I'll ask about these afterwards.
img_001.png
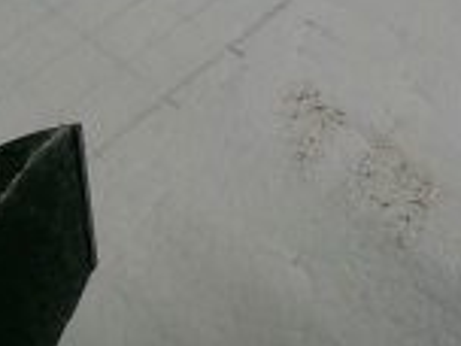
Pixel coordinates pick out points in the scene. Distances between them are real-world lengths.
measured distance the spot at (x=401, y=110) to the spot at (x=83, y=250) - 9.3 cm
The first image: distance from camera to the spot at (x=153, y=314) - 14.6 cm
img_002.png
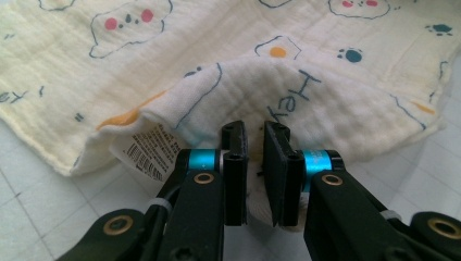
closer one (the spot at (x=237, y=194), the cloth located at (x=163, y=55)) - the spot at (x=237, y=194)
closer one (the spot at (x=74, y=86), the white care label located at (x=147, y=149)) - the white care label located at (x=147, y=149)
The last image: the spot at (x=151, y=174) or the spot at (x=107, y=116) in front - the spot at (x=151, y=174)
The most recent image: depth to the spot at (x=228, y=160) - 7.5 cm
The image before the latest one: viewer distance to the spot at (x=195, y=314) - 14.4 cm
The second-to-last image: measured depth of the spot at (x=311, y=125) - 16.6 cm
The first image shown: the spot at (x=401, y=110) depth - 16.3 cm
